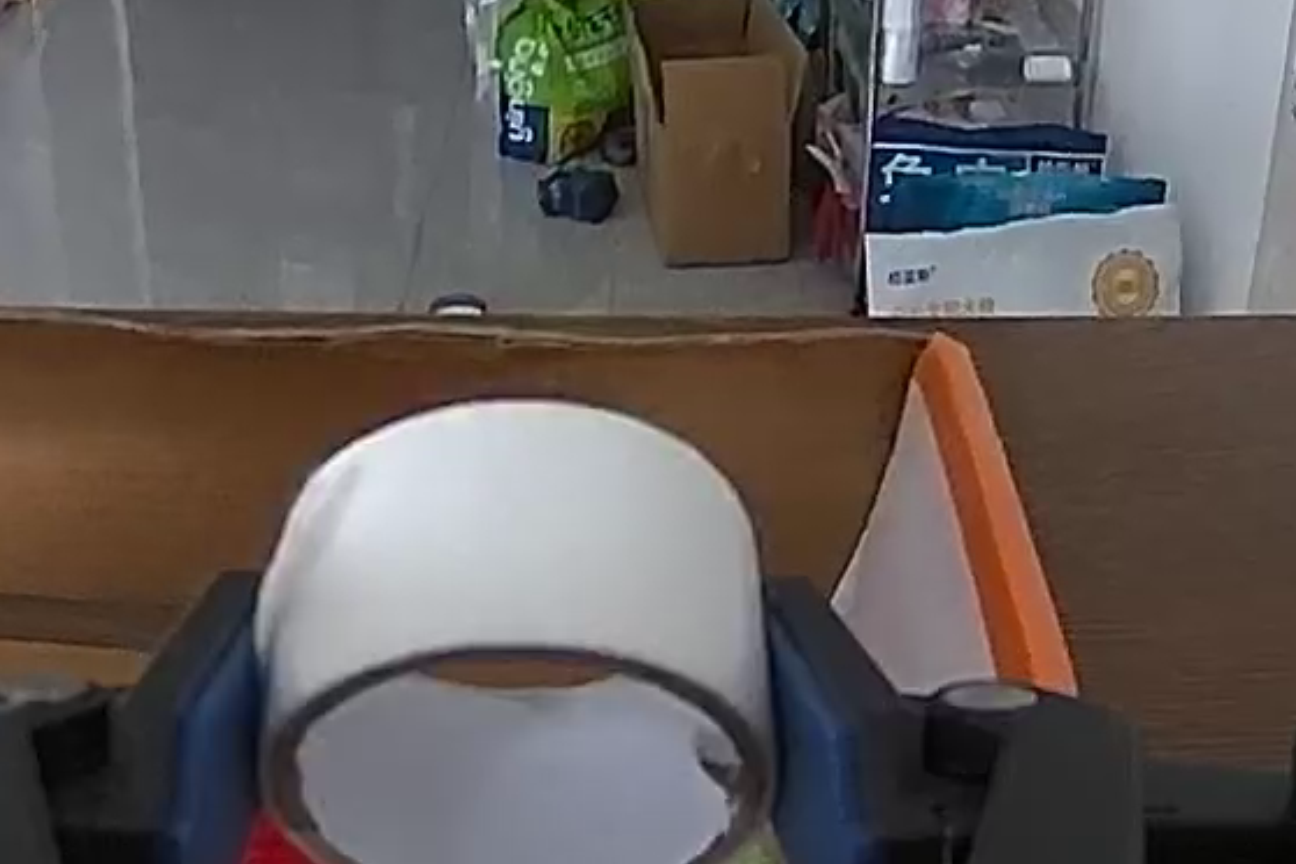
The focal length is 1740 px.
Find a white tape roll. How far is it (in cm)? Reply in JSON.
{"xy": [505, 623], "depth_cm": 11.6}
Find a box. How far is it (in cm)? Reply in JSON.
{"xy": [686, 68], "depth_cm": 208.9}
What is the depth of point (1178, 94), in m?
1.599
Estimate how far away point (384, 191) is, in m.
2.467
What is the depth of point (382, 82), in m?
2.868
